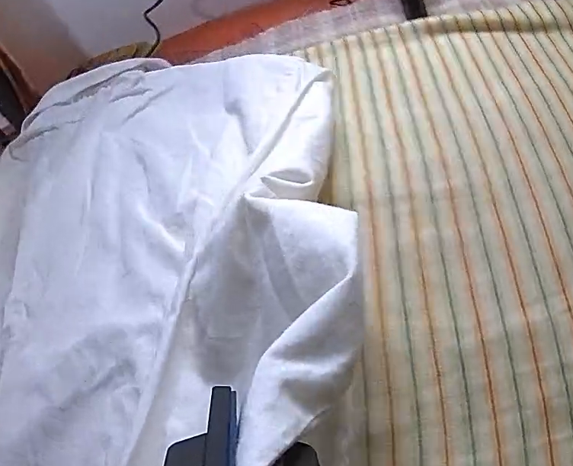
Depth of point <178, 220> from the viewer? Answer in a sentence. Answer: In camera coordinates, point <178, 220> has a depth of 10.1 in.
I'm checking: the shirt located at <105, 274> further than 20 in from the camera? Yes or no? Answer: No.
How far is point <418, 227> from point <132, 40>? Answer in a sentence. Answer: In the real scene, point <418, 227> and point <132, 40> are separated by 14.4 in, point to point.
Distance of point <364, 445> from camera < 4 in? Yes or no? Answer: No.
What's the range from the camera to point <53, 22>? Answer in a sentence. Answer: From the lens, point <53, 22> is about 15.9 in away.
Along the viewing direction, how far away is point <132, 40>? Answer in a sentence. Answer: Seen from the camera, point <132, 40> lies at a depth of 17.0 in.
